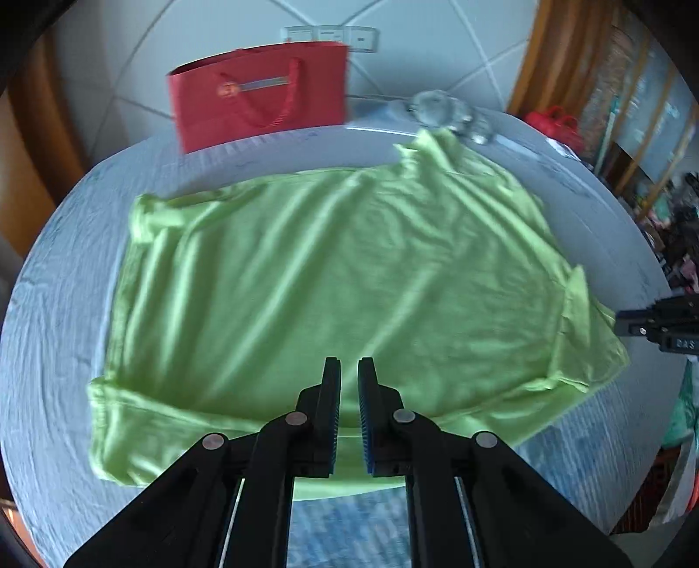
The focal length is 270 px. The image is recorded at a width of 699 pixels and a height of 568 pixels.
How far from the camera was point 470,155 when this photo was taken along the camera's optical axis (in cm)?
37.0

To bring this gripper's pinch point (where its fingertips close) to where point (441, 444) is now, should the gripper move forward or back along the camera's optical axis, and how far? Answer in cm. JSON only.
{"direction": "back", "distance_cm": 6.9}

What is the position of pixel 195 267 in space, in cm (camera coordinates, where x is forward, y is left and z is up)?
(21.4, 13.6, 2.7)

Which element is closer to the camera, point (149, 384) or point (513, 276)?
point (149, 384)

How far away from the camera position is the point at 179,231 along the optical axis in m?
0.236

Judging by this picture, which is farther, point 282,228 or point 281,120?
point 281,120

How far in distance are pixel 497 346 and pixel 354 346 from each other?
0.122 m

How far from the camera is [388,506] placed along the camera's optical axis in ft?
0.452

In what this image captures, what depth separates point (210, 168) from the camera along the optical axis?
309 millimetres

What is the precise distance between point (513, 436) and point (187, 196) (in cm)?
40.7

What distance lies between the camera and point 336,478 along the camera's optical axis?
0.144 meters

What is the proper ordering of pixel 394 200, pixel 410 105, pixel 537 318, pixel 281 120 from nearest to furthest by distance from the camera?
pixel 537 318, pixel 394 200, pixel 281 120, pixel 410 105

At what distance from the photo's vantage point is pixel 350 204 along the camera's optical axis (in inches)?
10.64

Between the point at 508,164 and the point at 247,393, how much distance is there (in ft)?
1.714

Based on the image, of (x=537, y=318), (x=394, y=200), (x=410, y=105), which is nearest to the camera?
(x=537, y=318)

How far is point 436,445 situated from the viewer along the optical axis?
62 millimetres

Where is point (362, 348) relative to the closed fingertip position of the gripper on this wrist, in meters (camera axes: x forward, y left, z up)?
(0.061, -0.012, -0.002)

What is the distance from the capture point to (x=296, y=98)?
1.051 feet

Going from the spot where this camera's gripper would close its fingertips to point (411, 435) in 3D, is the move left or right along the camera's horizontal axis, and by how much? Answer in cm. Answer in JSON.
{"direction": "right", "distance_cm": 1.9}

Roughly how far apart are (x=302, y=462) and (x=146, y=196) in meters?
0.321

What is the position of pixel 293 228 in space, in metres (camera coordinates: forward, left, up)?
(0.248, 0.050, 0.066)

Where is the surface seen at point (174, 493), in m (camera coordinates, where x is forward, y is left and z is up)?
(0.044, 0.043, -0.049)

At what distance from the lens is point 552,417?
0.167 meters

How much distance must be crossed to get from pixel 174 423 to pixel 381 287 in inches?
7.50

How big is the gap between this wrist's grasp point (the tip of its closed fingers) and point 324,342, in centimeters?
6.5

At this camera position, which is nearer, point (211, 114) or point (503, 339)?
point (503, 339)

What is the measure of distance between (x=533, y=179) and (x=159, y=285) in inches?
22.47
